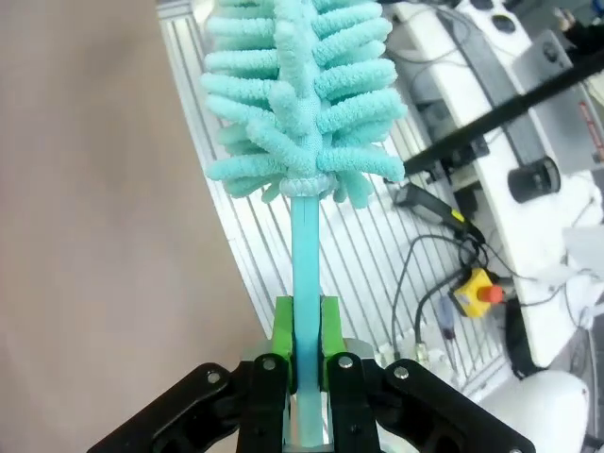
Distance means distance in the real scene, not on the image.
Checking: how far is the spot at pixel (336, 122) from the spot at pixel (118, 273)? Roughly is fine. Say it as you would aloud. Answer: thirty-five centimetres
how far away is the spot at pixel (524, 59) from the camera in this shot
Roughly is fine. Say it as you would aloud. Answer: sixty-six centimetres
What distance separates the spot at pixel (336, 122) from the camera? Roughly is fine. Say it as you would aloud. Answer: ten centimetres
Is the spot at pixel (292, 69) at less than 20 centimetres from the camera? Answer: yes
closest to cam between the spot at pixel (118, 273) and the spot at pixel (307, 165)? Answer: the spot at pixel (307, 165)
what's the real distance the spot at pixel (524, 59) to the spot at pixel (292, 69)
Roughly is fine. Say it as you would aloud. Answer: eighty-nine centimetres
